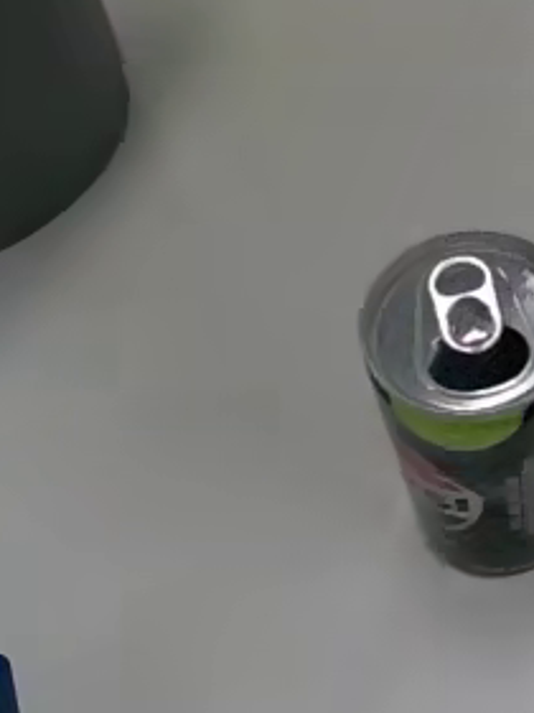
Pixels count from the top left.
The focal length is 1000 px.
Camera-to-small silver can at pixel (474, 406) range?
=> 21.8 centimeters
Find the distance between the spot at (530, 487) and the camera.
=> 24.9 centimeters
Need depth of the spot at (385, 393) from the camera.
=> 23.0 centimeters
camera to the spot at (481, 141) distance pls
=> 39.7 centimeters
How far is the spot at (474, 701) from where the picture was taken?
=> 28.3 centimeters
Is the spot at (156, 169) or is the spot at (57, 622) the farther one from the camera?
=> The spot at (156, 169)
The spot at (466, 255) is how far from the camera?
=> 23.7 centimeters
